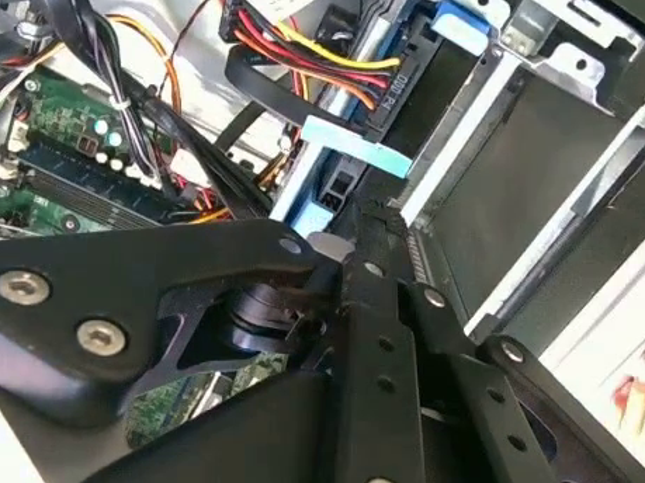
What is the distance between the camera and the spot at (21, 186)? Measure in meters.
0.325m
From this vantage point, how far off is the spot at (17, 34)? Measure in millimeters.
277mm
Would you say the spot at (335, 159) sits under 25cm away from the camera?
yes
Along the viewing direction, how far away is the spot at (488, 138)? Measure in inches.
12.8in
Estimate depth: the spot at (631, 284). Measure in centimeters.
37.8cm
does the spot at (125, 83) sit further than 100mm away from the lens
yes
